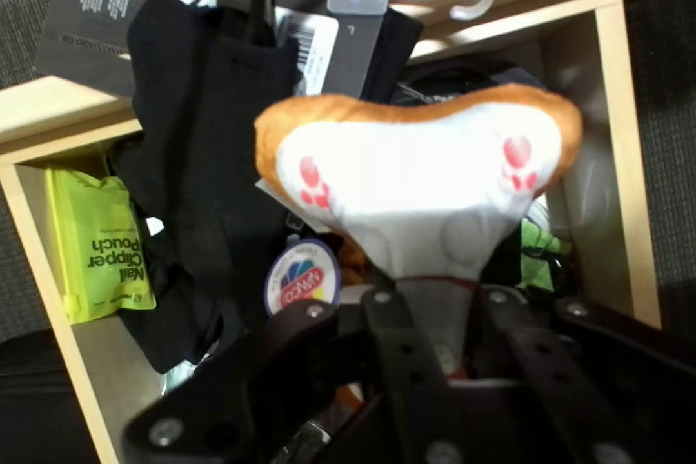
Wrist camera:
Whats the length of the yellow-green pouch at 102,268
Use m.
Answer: Approx. 0.09 m
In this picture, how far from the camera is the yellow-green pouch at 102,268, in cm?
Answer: Approx. 29 cm
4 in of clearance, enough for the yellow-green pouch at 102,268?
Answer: Yes
